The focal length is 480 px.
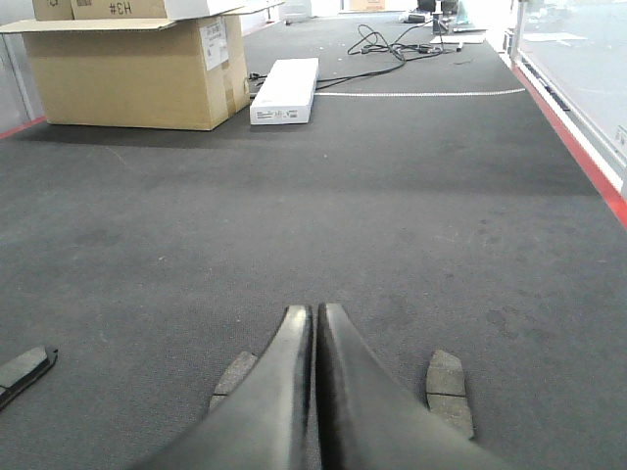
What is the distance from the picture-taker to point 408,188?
80.4 cm

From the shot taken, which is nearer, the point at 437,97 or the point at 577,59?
the point at 577,59

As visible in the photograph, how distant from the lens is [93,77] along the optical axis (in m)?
1.14

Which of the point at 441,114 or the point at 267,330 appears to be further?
the point at 441,114

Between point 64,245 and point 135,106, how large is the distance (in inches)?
21.80

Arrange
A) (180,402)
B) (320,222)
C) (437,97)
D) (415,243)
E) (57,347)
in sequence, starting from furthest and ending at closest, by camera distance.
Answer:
(437,97), (320,222), (415,243), (57,347), (180,402)

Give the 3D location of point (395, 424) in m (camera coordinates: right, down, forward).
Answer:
(0.012, 0.030, 0.071)

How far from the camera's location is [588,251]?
60.9cm

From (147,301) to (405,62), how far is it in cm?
141.3

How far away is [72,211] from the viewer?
78.7 centimetres

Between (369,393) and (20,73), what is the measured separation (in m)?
1.49

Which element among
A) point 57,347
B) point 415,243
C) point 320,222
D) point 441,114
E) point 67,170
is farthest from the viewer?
point 441,114

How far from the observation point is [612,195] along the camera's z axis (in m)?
0.74

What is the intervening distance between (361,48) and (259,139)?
1.16m

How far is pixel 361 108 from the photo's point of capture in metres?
1.24

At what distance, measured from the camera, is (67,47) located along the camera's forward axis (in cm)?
111.6

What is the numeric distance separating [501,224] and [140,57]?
0.85 meters

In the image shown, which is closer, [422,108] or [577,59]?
[577,59]

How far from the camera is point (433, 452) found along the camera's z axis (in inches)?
2.55

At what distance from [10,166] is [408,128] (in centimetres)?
83.8

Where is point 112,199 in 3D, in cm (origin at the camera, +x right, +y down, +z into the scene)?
(-34.1, -3.4, 82.6)

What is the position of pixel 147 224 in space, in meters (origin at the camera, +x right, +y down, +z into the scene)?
(-0.251, 0.008, 0.736)

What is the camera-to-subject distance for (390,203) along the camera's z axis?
75.8 centimetres
